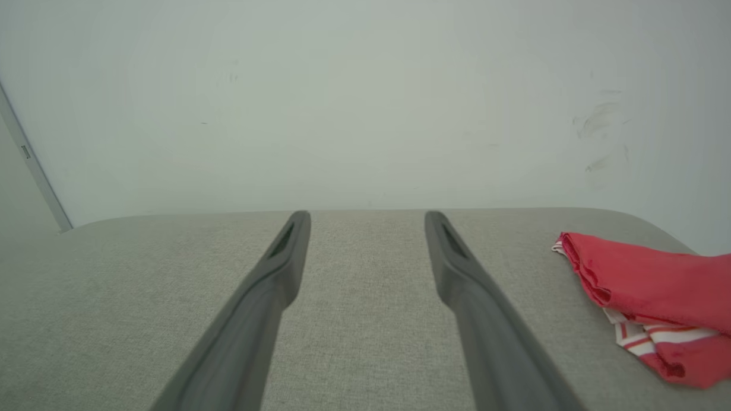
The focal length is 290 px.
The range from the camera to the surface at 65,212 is 35.4 in.
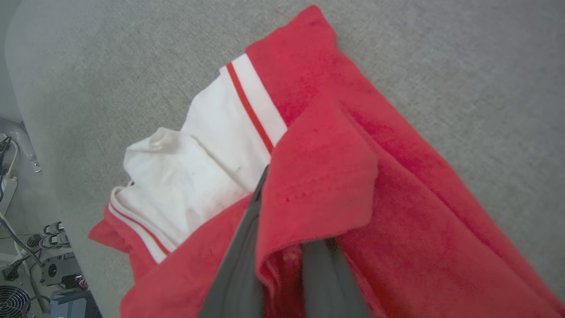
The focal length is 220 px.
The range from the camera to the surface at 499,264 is 3.1 in.
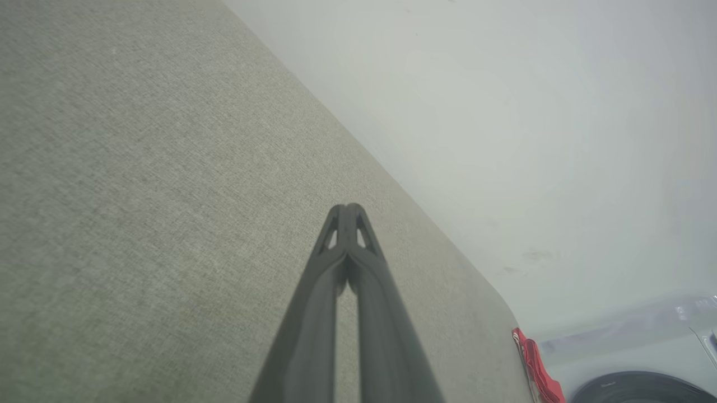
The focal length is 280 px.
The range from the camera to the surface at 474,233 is 31.2 in.
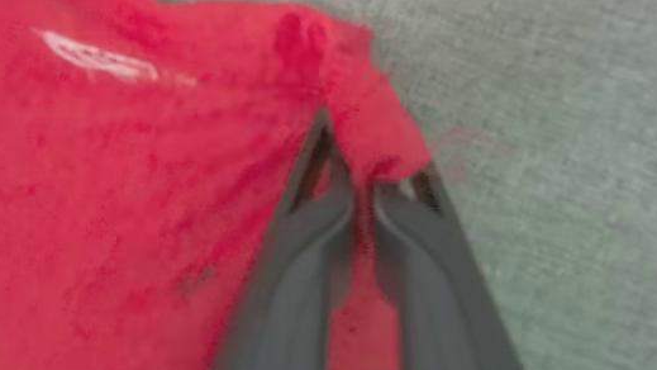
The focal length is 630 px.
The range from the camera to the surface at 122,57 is 4.0 in.
